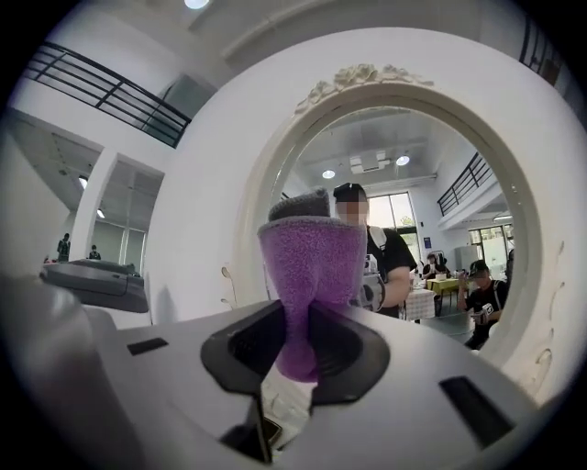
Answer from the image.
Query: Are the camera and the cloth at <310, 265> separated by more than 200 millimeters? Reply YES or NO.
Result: NO
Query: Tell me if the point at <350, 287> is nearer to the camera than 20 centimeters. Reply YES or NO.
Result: YES
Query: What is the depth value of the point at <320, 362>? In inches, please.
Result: 3.1 inches
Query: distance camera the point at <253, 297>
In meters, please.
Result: 0.200 meters
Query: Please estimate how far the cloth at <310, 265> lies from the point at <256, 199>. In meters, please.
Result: 0.187 meters
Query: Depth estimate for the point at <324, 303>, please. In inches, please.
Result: 3.6 inches
